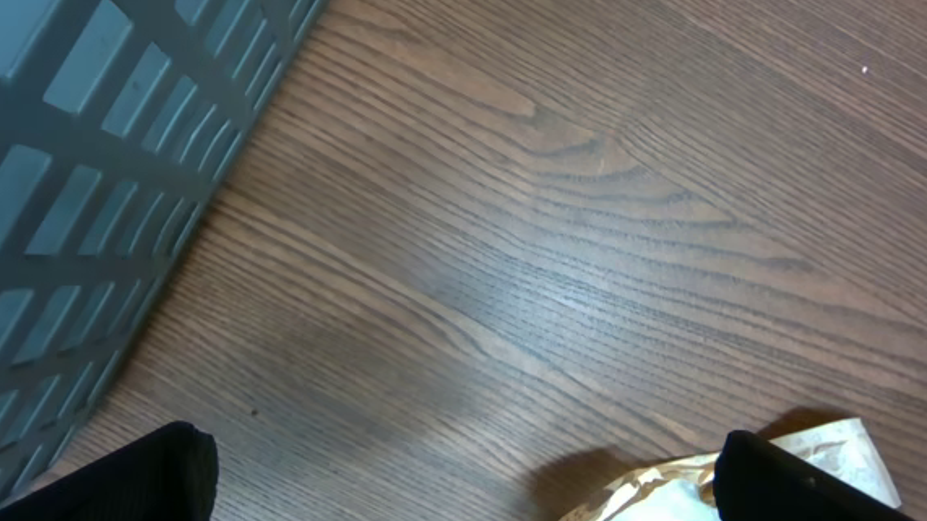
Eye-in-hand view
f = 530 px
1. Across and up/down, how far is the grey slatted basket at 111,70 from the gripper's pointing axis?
89 mm to the left / 59 mm up
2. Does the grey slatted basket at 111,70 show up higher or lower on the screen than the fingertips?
higher
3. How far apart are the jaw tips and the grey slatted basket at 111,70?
128 mm
